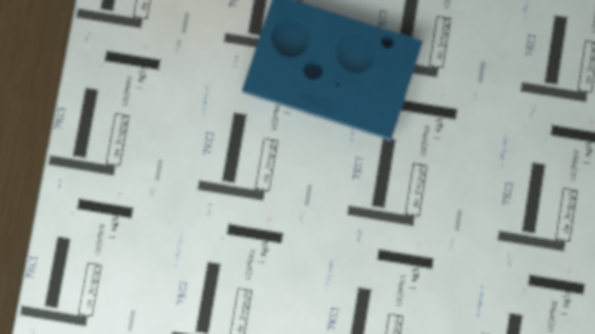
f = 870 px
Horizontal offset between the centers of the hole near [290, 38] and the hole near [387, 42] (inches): 5
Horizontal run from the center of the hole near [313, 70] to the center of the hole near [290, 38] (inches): 2
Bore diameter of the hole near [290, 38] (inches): 2
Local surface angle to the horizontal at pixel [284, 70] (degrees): 0
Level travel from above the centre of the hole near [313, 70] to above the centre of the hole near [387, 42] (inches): 4
